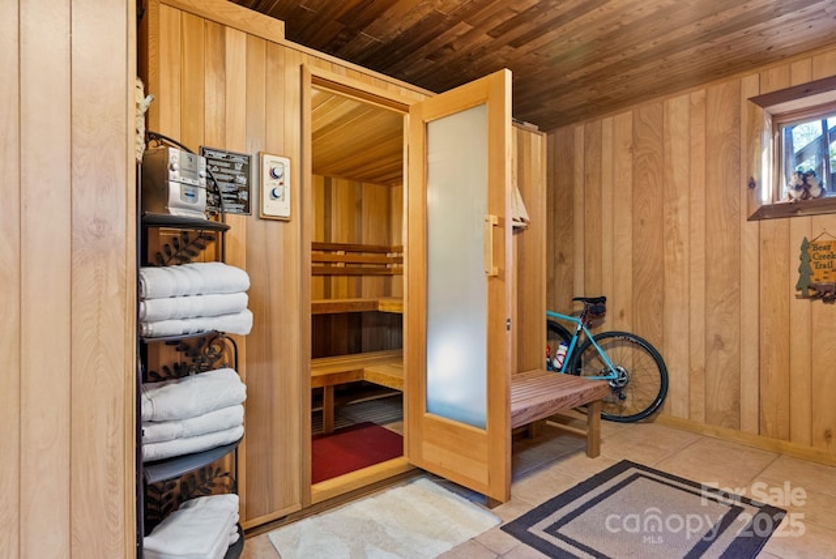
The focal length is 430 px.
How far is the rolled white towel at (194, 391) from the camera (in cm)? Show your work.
Opposite edges: (141, 406), (245, 385)
Real span ~ 36.2 cm
Span in the image = sqrt((245 - 141)**2 + (406 - 385)**2) = 106 px
Distance from the camera = focal length * real span / span in the image = 430 * 36.2 / 106 = 146.8 cm
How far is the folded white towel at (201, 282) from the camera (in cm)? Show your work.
Opposite edges: (140, 284), (249, 276)
Real span ~ 37.3 cm
Span in the image = sqrt((249 - 140)**2 + (284 - 276)**2) = 109 px
Distance from the camera = focal length * real span / span in the image = 430 * 37.3 / 109 = 147.1 cm
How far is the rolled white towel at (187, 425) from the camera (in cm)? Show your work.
Opposite edges: (142, 435), (244, 415)
Real span ~ 34.6 cm
Span in the image = sqrt((244 - 142)**2 + (435 - 415)**2) = 104 px
Distance from the camera = focal length * real span / span in the image = 430 * 34.6 / 104 = 143.1 cm
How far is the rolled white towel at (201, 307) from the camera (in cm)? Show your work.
Opposite edges: (139, 312), (247, 303)
Real span ~ 36.7 cm
Span in the image = sqrt((247 - 139)**2 + (312 - 303)**2) = 108 px
Distance from the camera = focal length * real span / span in the image = 430 * 36.7 / 108 = 146.1 cm
